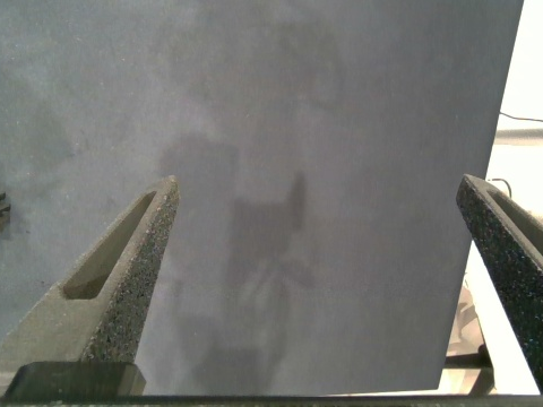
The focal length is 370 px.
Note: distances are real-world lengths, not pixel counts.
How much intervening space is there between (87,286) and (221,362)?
30.7 centimetres

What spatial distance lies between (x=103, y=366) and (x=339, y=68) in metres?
0.320

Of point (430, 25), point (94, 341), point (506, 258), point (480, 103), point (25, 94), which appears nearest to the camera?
point (94, 341)

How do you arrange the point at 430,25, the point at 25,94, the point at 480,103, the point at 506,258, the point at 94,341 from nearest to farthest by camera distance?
the point at 94,341 < the point at 506,258 < the point at 25,94 < the point at 430,25 < the point at 480,103

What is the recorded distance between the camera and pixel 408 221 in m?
0.373

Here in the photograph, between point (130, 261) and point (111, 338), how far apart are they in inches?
0.70

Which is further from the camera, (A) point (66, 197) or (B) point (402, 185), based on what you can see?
(B) point (402, 185)

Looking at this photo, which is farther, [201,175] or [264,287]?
[264,287]

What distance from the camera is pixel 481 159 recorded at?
0.378 m

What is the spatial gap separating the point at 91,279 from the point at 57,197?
25.5 cm

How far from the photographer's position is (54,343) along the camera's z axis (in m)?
0.067

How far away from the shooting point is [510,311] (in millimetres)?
92

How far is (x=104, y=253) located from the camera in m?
0.090

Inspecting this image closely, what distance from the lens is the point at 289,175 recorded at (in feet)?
1.111

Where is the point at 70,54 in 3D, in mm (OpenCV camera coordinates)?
(-154, -114, 285)

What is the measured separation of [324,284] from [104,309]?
1.018ft

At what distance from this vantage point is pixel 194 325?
34.6cm

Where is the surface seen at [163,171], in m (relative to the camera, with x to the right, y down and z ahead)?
(-0.091, -0.027, 0.315)

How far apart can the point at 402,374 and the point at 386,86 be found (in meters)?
0.312

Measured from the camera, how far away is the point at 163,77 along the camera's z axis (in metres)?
0.302

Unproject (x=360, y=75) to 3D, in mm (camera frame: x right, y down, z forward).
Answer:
(82, -118, 335)

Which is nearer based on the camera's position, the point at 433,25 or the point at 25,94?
the point at 25,94

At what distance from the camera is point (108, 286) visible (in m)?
0.080
